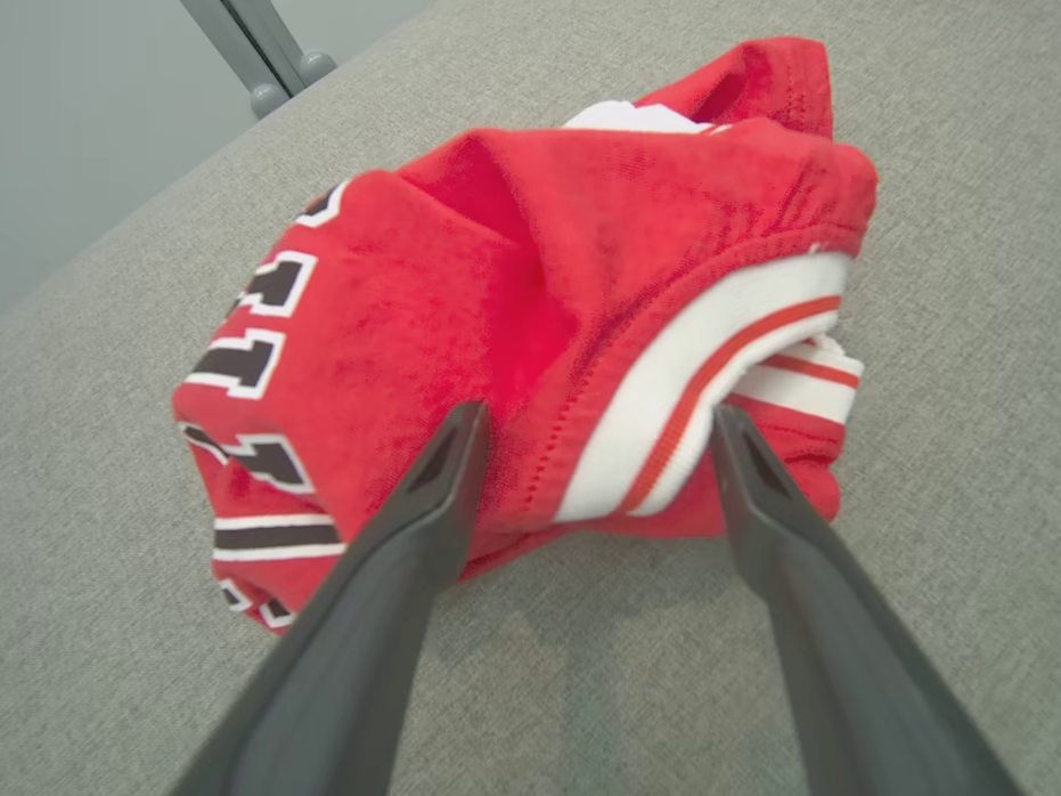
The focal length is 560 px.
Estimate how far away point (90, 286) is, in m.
0.277
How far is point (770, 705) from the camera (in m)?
0.141
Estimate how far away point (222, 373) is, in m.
0.101
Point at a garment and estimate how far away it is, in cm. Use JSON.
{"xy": [580, 275], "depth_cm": 9.8}
